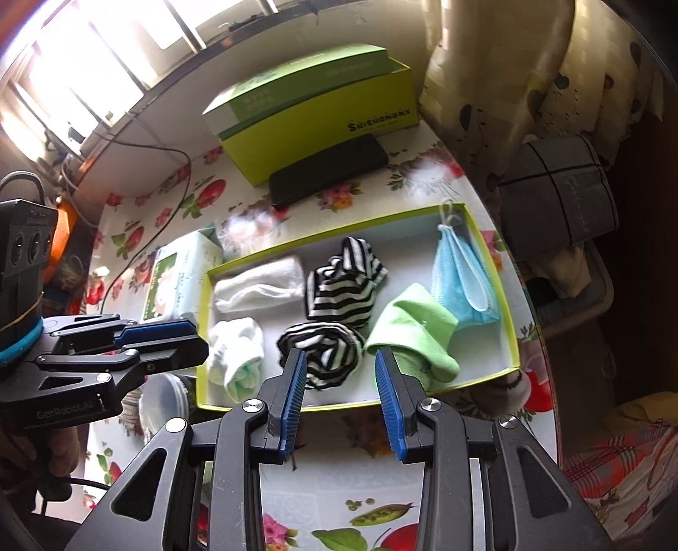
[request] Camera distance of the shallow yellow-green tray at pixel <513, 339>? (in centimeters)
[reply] The camera is 15.7 centimeters from the shallow yellow-green tray at pixel <513, 339>.
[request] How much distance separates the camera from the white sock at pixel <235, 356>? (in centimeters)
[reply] That's 20.9 centimeters.
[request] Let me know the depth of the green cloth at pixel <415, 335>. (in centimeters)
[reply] About 16.3 centimeters from the camera.
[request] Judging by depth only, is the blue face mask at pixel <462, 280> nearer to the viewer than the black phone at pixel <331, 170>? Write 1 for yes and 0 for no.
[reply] 1
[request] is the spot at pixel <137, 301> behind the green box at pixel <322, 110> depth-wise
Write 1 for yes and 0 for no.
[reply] 1
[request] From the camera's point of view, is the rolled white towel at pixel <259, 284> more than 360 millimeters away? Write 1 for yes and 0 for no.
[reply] 0
